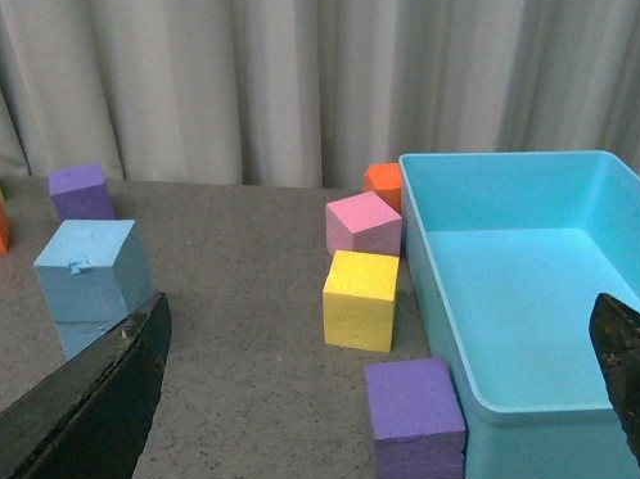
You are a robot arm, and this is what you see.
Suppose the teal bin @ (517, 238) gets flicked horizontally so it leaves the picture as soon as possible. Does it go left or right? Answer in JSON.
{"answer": "right"}
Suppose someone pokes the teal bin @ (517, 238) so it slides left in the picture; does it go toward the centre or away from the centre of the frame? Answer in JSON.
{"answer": "toward the centre"}
